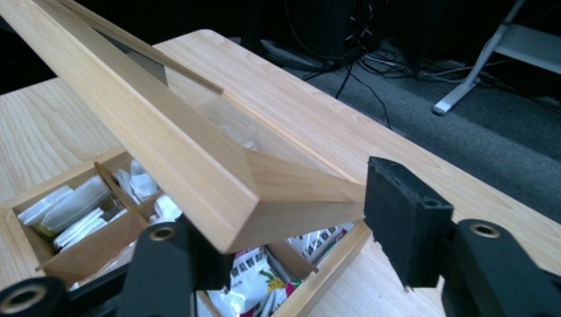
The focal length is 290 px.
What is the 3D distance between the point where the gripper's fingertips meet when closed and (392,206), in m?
0.039

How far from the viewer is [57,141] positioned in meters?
0.380

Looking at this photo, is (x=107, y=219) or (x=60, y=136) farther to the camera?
(x=60, y=136)

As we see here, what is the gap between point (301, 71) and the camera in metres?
1.751

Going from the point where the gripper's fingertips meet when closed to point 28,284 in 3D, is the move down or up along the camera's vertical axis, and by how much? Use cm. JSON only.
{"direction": "down", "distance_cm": 1.8}

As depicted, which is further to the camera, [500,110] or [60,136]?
[500,110]

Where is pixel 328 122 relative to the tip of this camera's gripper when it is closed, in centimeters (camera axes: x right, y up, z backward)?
(6.6, 6.2, -33.1)

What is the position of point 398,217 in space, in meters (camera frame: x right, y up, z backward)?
(0.033, -0.016, -0.078)

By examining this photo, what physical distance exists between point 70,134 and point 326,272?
386 millimetres

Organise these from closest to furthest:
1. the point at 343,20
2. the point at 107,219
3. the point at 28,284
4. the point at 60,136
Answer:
the point at 28,284 < the point at 107,219 < the point at 60,136 < the point at 343,20

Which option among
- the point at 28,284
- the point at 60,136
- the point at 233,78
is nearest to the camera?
the point at 28,284

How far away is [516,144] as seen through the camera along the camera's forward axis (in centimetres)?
143.6

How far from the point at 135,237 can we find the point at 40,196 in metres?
0.085

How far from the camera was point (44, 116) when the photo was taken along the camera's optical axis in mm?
410

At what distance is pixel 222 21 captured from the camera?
1.443 meters

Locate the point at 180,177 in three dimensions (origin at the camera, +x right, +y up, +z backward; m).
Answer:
(-0.024, -0.005, -0.068)

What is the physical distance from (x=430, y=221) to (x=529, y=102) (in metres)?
2.201

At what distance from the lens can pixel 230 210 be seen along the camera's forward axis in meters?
0.061

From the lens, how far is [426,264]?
0.074 metres

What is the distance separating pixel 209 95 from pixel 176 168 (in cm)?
29.7

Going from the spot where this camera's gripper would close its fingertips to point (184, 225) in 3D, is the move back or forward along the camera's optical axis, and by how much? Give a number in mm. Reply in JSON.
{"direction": "back", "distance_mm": 42}

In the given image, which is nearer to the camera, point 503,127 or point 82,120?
point 82,120

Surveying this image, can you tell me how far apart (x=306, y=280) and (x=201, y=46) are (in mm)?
515

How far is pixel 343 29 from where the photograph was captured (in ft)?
5.080

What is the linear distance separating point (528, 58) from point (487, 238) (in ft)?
6.383

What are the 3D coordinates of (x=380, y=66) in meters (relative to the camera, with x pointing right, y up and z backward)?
(0.654, 0.598, -1.866)

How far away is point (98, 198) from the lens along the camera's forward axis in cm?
26.5
